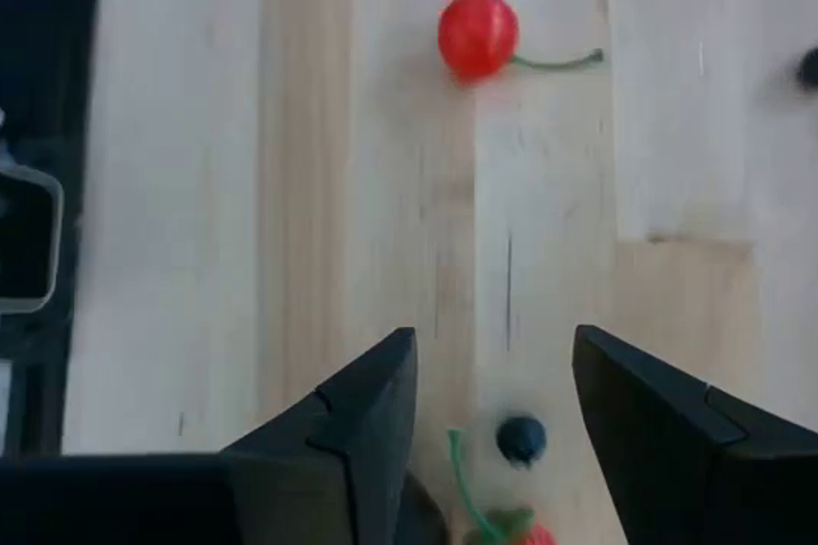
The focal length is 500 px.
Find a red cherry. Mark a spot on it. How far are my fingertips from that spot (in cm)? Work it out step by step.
Where the fingertips would meet: at (507, 355), depth: about 10.9 cm
Red cherry: at (477, 35), depth: about 15.1 cm
Forward = object depth - fingertip depth = 15.1 - 10.9 = 4.2 cm
Right of the fingertips: about -0.5 cm
Down from the fingertips: about -9.1 cm
Total distance = sqrt(forward^2 + right^2 + down^2) = sqrt(4.2^2 + (-0.5)^2 + (-9.1)^2) = 10.0 cm
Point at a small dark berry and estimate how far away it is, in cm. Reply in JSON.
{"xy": [521, 439], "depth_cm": 15.0}
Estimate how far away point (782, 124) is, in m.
0.160
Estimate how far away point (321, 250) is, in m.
0.167
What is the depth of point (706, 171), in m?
0.160
